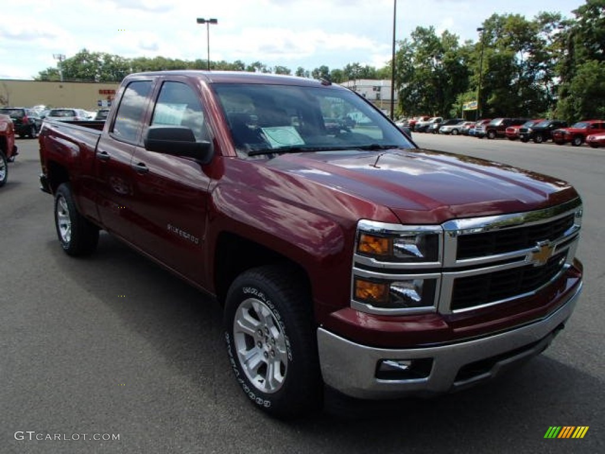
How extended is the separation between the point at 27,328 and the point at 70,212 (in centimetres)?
181

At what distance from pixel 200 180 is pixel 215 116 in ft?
1.45

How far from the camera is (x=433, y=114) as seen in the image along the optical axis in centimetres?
7281

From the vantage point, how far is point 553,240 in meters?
2.63

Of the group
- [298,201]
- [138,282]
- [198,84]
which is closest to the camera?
[298,201]

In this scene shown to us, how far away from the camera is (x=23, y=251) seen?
594 cm

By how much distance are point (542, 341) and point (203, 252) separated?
1.98 m

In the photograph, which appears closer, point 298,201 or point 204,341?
point 298,201

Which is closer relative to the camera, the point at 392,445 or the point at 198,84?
the point at 392,445

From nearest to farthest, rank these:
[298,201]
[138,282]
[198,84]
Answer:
[298,201], [198,84], [138,282]

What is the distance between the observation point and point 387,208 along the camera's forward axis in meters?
2.22

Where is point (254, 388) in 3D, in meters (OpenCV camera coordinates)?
(-0.26, 0.89, 2.85)

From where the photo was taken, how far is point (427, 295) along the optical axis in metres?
2.22

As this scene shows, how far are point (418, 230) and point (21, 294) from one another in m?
3.89

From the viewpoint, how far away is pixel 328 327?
232cm

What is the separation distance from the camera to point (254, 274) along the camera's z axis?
9.05ft

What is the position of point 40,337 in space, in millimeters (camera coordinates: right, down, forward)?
(-1909, 803, 3734)

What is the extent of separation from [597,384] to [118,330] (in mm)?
3301

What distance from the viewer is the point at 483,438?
2.65 m

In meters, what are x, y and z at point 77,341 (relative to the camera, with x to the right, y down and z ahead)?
(-1.62, 0.82, 3.68)

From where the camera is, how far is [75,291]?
4680mm

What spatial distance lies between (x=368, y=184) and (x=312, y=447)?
134 cm
